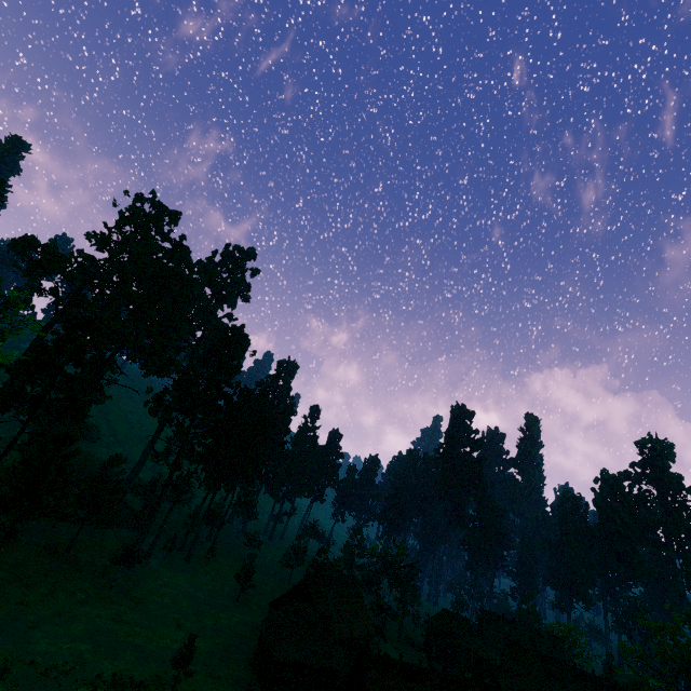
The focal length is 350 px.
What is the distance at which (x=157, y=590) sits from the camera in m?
43.2

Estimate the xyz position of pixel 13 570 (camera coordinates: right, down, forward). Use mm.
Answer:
(-32492, 22031, 33812)

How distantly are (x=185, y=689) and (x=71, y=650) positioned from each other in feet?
31.0

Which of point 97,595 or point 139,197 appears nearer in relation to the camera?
point 97,595

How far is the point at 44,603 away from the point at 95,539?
51.0 ft

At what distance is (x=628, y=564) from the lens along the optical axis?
79.4 m

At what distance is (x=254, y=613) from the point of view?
154 ft

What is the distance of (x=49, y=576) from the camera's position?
116 feet

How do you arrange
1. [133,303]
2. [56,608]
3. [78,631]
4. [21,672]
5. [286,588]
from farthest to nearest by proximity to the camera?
[286,588] > [133,303] > [56,608] > [78,631] > [21,672]

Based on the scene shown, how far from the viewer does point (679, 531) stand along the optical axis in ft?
259

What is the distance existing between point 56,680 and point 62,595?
1314cm

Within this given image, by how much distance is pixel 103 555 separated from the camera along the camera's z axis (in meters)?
43.7

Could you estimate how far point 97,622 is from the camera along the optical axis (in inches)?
1287

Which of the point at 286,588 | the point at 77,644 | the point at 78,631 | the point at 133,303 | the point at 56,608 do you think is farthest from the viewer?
the point at 286,588

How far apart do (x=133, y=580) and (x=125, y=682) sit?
19845mm

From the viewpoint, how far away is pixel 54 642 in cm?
2742

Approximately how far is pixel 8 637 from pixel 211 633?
17.7m

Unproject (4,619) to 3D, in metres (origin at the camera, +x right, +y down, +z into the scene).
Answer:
(-27.91, 22.43, 28.31)

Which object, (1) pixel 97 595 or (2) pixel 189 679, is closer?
(2) pixel 189 679

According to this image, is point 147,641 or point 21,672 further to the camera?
point 147,641

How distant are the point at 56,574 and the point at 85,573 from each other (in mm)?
3438

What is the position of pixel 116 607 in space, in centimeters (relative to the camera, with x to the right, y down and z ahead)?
(-2422, 2764, 3647)

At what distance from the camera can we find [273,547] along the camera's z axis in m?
76.8
